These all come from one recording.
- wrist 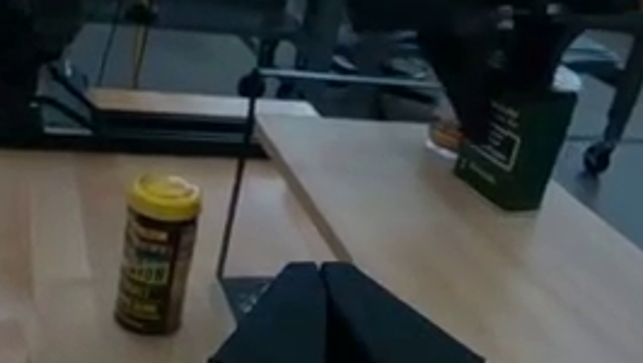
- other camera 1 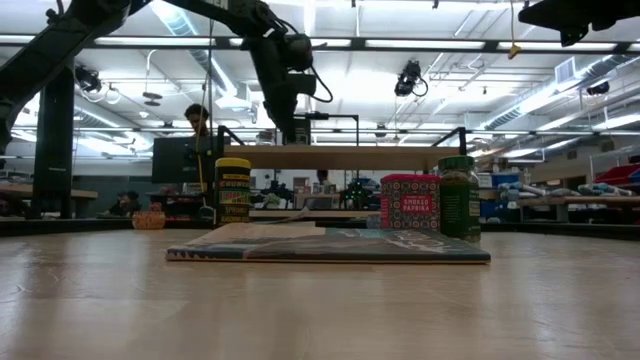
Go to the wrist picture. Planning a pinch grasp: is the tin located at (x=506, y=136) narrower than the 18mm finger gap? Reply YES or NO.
NO

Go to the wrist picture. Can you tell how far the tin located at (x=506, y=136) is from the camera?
482mm

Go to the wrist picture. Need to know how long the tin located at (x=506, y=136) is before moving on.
74mm

